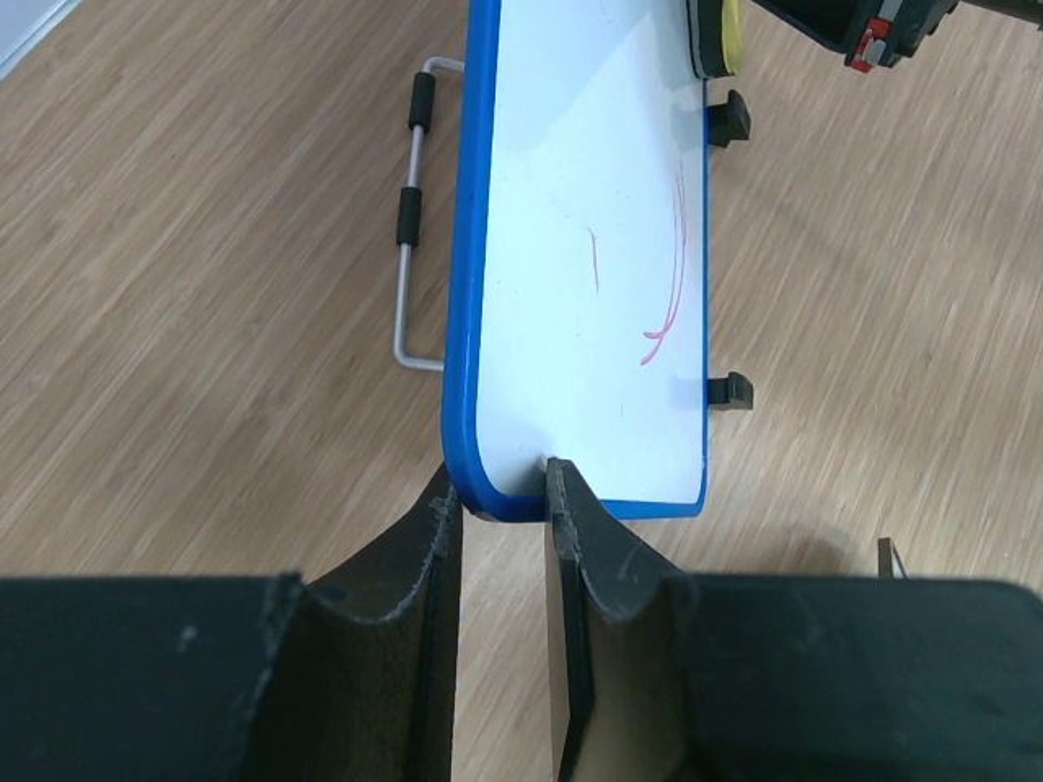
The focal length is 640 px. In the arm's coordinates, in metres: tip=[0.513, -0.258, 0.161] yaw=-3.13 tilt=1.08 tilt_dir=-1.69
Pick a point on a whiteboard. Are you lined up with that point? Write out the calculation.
Whiteboard: pixel (589, 362)
Spot straight below the gripper: (508, 472)
Offset right in the image ~ 0.026 m
Offset up in the image ~ 0.031 m
Image right, in the arm's axes = (cos(yaw), sin(yaw)) = (cos(-3.13), sin(-3.13)) = (-1.000, -0.012)
Image up, in the arm's axes = (-sin(yaw), cos(yaw)) = (0.012, -1.000)
Move = offset right * image right + offset up * image up = 0.026 * (-1.000, -0.012) + 0.031 * (0.012, -1.000) = (-0.026, -0.031) m
New position = tip + move = (0.513, -0.258) + (-0.026, -0.031) = (0.487, -0.289) m
Length of the move = sqrt((-0.026)**2 + (-0.031)**2) = 0.040 m
Lined up (within 0.02 m)? 0.040 >= 0.02, so no
